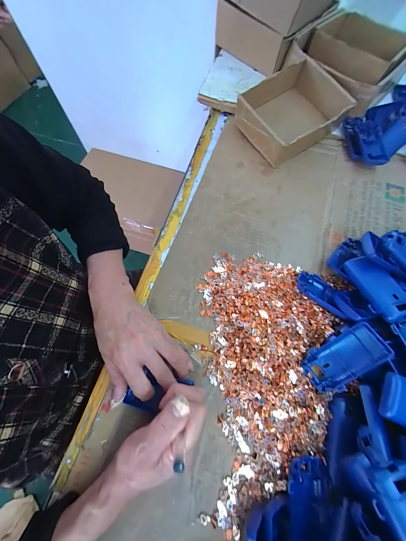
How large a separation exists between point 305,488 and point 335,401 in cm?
9.8

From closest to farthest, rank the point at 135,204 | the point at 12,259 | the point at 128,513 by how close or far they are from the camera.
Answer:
the point at 12,259 < the point at 128,513 < the point at 135,204

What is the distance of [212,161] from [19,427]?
1.521 ft

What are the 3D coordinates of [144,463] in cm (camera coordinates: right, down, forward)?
(-4.9, 16.3, 18.1)

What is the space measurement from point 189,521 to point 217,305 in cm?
23.7

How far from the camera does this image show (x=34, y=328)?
0.217 meters

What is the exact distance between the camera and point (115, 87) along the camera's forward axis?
60.3 centimetres

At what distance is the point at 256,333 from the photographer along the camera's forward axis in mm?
280

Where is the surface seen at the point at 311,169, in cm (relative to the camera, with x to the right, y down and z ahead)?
(20.4, -19.2, 40.7)

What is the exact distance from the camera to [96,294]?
0.280 metres

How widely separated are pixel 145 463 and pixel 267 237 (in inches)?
12.65

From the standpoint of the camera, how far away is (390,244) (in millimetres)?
293

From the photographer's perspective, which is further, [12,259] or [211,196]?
[211,196]

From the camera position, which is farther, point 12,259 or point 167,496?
point 167,496

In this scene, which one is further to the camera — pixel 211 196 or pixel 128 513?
pixel 211 196

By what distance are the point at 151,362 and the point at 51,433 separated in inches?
7.23

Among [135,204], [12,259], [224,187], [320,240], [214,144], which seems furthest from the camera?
[135,204]

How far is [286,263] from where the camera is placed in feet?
1.110

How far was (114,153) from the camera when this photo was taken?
2.928ft

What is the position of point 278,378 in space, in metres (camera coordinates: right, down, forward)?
(0.095, 0.135, 0.268)

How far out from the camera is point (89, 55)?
53.1 cm

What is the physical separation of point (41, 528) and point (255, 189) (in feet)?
1.662

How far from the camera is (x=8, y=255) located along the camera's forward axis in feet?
0.613
